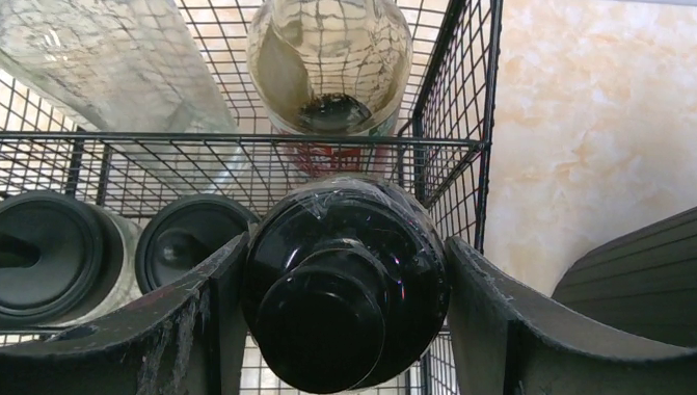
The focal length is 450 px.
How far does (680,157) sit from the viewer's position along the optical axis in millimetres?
381

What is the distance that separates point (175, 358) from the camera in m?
0.082

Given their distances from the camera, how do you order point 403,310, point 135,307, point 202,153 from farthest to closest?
point 202,153
point 403,310
point 135,307

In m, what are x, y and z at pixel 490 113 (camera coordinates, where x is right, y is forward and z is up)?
(0.056, 0.173, 0.033)

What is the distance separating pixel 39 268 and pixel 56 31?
0.381 feet

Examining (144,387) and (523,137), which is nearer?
(144,387)

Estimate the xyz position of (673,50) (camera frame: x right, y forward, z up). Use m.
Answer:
(0.307, 0.406, 0.139)

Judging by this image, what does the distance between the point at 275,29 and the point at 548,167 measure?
0.297 metres

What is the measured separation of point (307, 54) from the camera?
15.5cm

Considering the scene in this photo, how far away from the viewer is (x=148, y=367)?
7.1 cm

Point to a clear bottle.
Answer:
[78, 25]

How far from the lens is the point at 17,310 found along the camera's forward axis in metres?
0.204

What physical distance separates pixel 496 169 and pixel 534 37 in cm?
13.8

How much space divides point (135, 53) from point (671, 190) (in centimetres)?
41.6

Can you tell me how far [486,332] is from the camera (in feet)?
0.325

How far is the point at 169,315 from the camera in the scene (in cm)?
8.4

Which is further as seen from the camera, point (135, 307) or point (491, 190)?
point (491, 190)

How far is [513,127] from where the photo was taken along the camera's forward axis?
0.384m

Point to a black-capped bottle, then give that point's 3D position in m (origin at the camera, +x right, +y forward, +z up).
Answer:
(338, 316), at (-0.002, 0.098, -0.026)

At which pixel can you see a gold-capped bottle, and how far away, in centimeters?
[322, 35], 14.8 centimeters
